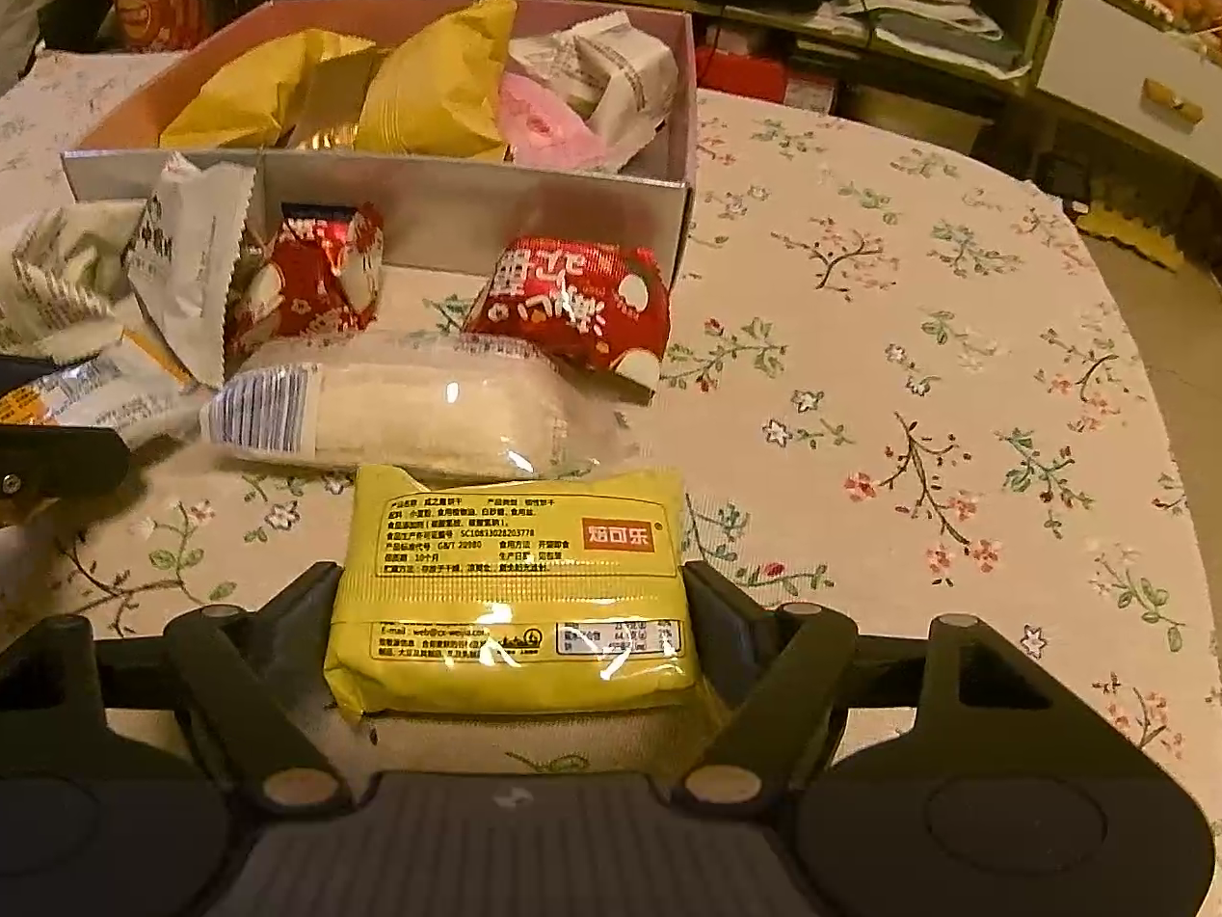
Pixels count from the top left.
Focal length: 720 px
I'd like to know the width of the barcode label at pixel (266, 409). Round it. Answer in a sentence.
Edge to edge, the barcode label at pixel (266, 409) spans 2 cm.

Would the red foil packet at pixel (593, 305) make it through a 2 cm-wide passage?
No.

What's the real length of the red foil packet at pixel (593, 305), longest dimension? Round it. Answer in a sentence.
Along its longest axis, the red foil packet at pixel (593, 305) measures 5 cm.

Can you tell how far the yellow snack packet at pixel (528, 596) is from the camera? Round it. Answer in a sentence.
Judging by eye, the yellow snack packet at pixel (528, 596) is 13 cm from the camera.

